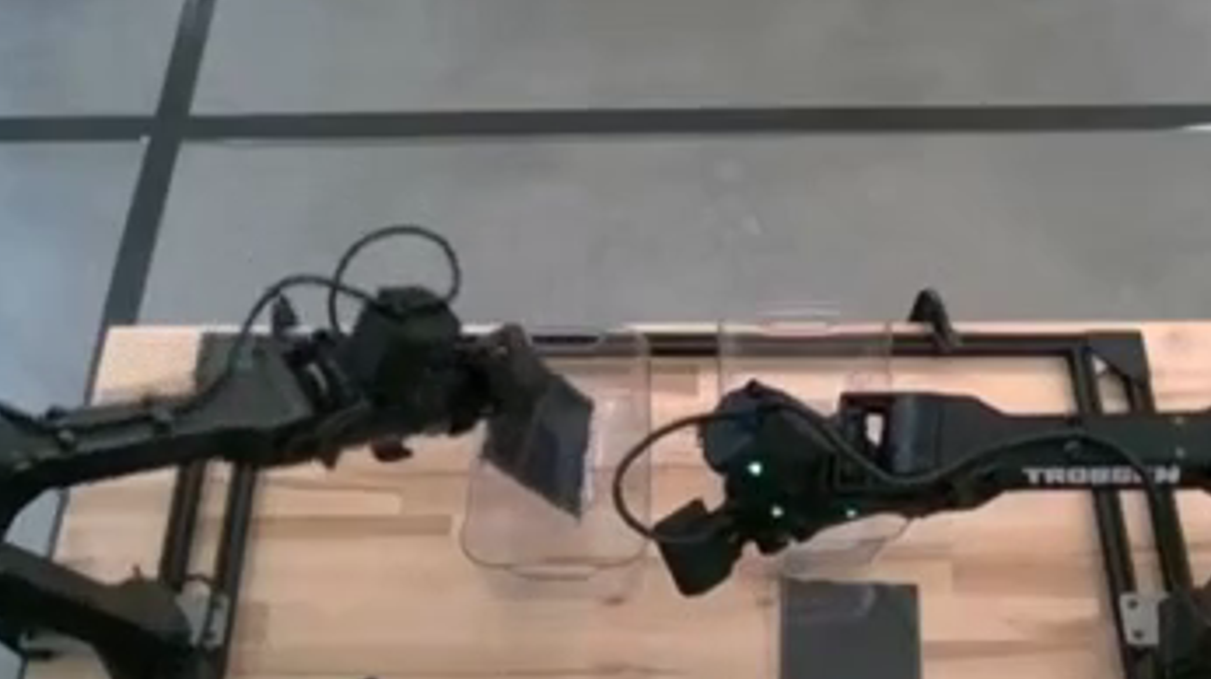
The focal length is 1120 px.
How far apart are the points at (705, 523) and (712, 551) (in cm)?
2.1
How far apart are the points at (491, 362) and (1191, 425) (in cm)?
50.7
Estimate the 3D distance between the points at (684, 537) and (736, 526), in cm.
5.6
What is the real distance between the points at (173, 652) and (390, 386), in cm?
30.7
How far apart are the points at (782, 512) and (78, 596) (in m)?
0.524
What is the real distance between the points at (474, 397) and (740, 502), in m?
0.247
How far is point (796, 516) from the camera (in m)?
0.800
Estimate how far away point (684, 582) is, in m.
0.814
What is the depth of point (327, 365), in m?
0.812
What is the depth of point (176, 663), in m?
0.922
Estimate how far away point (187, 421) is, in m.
0.748
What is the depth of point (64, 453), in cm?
69.3
